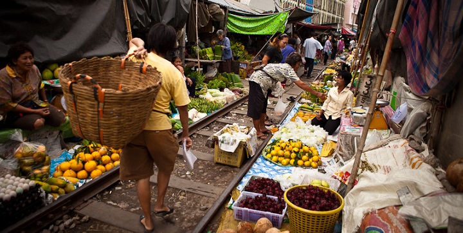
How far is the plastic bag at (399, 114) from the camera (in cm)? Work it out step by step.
Opposite edges: (407, 103), (392, 120)
True size ~ 36.9 cm
Size in the image = sqrt((407 - 392)**2 + (120 - 103)**2) = 23 px
Focal length ~ 300 px
Distance from the camera = focal length * true size / size in the image = 300 * 36.9 / 23 = 481.3 cm
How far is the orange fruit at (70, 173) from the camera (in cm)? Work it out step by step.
Opposite edges: (63, 173), (76, 174)
True size ~ 19.5 cm
Size in the image = sqrt((76 - 63)**2 + (174 - 173)**2) = 13 px
Distance from the camera = focal length * true size / size in the image = 300 * 19.5 / 13 = 450.0 cm
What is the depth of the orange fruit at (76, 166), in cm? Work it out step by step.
Opposite edges: (70, 165), (83, 165)
True size ~ 19.8 cm
Size in the image = 83 - 70 = 13 px
Distance from the camera = focal length * true size / size in the image = 300 * 19.8 / 13 = 456.9 cm
